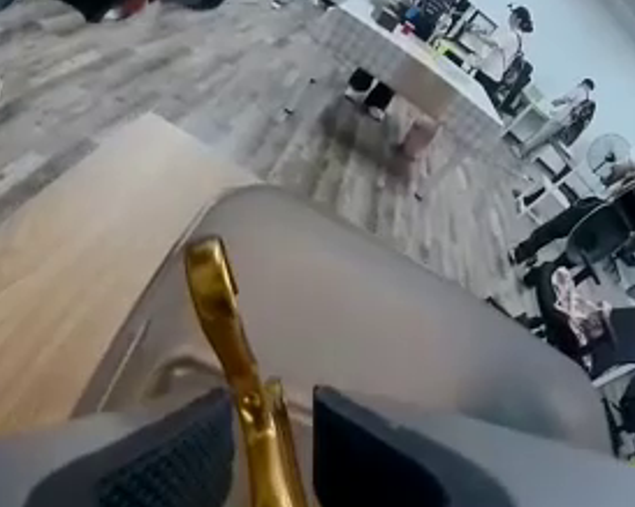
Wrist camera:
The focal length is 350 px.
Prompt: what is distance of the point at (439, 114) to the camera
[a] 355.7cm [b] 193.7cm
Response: b

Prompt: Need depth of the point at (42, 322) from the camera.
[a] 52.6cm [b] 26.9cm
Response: b

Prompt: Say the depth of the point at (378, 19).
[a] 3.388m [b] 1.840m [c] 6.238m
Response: b

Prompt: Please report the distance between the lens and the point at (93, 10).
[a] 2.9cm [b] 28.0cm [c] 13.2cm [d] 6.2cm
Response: c

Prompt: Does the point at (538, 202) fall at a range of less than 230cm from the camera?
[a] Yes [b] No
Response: b

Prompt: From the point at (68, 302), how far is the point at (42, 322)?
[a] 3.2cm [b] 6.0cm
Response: a

